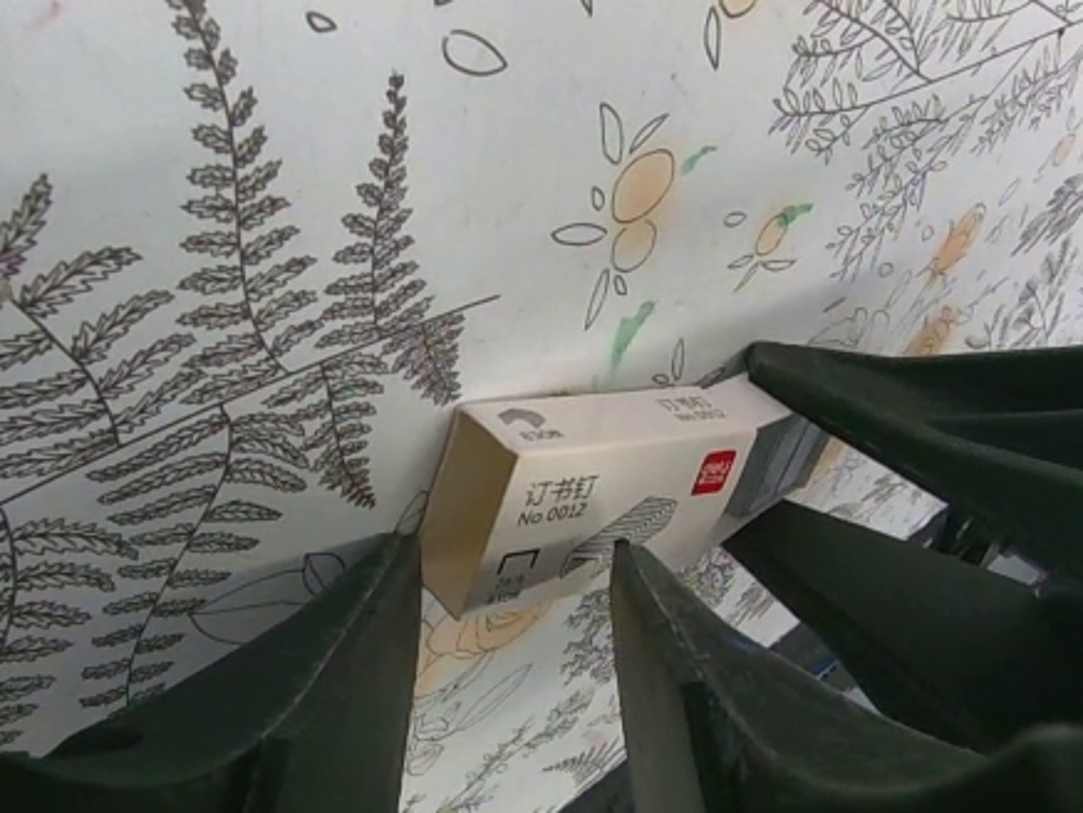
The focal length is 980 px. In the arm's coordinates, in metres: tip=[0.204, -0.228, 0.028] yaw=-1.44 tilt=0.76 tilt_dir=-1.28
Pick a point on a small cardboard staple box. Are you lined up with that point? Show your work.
Small cardboard staple box: at (551, 482)
Where the gripper would land if lowered vertically: (514, 560)
Gap right in the picture ≈ 0.005 m
Gap up in the picture ≈ 0.015 m
Picture right, in the arm's axes = (cos(yaw), sin(yaw)) = (cos(-1.44), sin(-1.44)) = (0.130, -0.991)
Picture up, in the arm's axes = (-sin(yaw), cos(yaw)) = (0.991, 0.130)
Move = gap right × picture right + gap up × picture up = 0.005 × (0.130, -0.991) + 0.015 × (0.991, 0.130) = (0.016, -0.003) m
Target = tip + move = (0.204, -0.228) + (0.016, -0.003) = (0.220, -0.231) m
Length of the move = √(0.016² + (-0.003)²) = 0.016 m
Lined up (within 0.02 m)? 0.016 < 0.02, so yes
